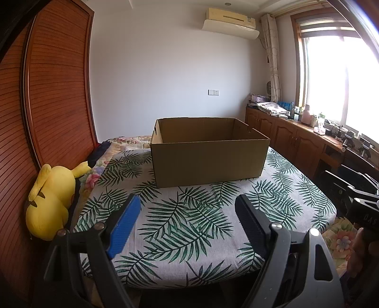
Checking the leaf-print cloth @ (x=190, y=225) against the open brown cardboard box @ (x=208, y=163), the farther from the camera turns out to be the open brown cardboard box.
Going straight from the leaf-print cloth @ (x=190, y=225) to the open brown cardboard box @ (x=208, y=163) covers 151 mm.
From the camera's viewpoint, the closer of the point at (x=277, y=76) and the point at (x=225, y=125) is the point at (x=225, y=125).
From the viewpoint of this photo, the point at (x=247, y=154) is 350 mm away.
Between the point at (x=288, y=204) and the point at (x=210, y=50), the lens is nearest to the point at (x=288, y=204).
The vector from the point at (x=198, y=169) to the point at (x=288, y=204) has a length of 252 mm.
